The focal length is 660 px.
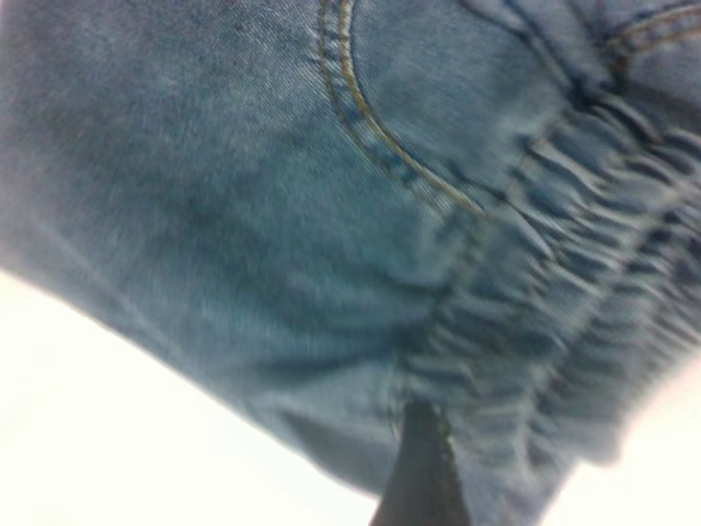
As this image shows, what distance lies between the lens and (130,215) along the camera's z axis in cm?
26.9

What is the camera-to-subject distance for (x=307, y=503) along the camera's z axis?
30.2cm

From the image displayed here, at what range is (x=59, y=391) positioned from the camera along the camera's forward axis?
308 millimetres

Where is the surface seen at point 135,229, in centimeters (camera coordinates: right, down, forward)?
(-8.4, -1.6, 26.9)

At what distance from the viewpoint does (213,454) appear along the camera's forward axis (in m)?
0.303

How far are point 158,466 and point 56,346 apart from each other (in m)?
0.071

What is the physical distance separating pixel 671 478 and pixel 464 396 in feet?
0.313

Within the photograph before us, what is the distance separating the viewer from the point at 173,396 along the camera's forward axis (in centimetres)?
29.8

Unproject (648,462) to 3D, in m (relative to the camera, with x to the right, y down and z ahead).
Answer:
(0.126, 0.080, 0.278)

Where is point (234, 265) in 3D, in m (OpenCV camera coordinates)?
(-0.044, -0.001, 0.270)

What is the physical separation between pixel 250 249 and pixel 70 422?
0.414 ft

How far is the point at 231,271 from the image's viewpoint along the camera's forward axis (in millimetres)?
270

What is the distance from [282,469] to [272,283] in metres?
0.089

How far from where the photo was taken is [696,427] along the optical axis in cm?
27.0

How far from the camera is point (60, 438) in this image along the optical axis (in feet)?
1.035

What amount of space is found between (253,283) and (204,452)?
8.8 cm

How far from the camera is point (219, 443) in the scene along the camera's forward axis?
0.301 meters

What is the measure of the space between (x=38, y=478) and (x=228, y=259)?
0.154 m
